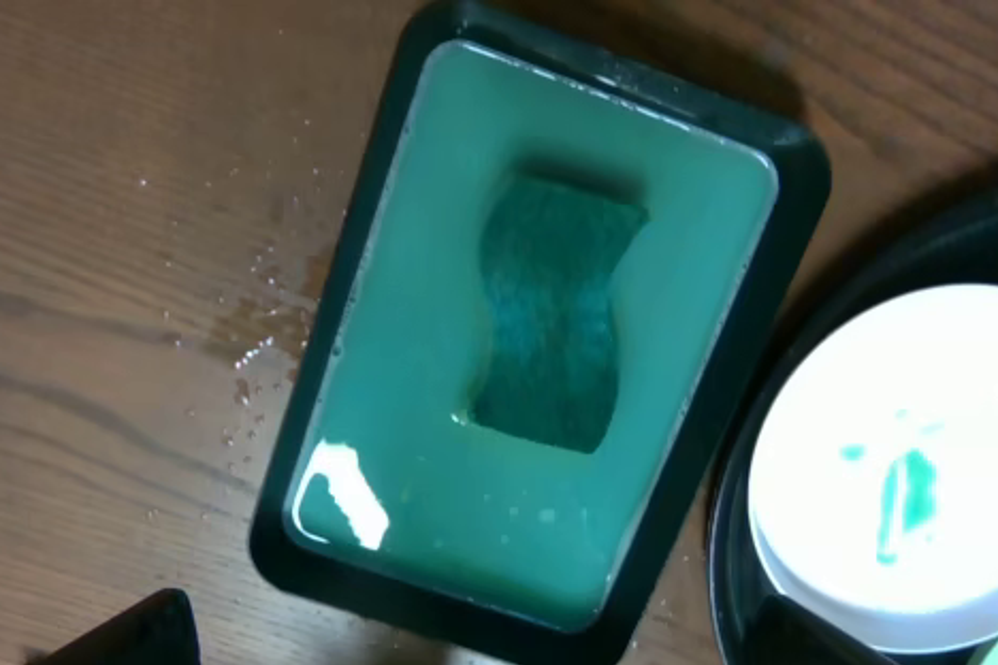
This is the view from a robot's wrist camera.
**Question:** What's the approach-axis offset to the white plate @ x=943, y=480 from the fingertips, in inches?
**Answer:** 9 in

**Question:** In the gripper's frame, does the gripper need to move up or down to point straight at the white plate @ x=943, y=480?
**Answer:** Down

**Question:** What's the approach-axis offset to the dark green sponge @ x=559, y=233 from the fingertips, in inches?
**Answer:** 9 in

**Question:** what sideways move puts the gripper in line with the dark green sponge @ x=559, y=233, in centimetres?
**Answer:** 4 cm to the right

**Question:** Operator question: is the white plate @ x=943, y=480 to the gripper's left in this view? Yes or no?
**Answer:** No

